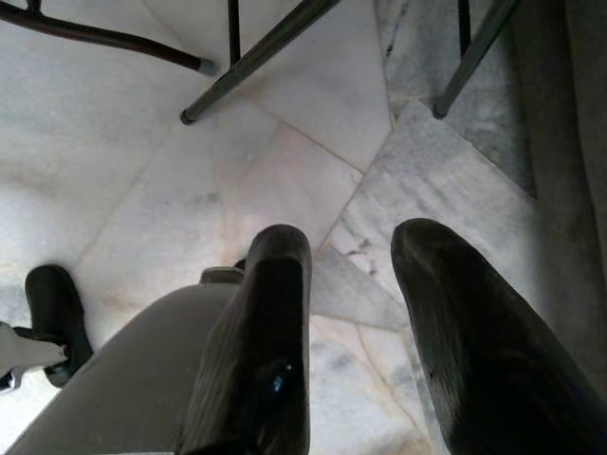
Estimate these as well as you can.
the spot at column 321, row 105 depth (from camera) - 64 centimeters
the spot at column 321, row 397 depth from viewpoint - 63 centimeters
the spot at column 391, row 155 observed depth - 65 centimeters
the spot at column 172, row 136 → the spot at column 8, row 175 length - 26 centimeters
the spot at column 8, row 175 camera depth - 60 centimeters
the spot at column 408, row 78 range from camera - 65 centimeters
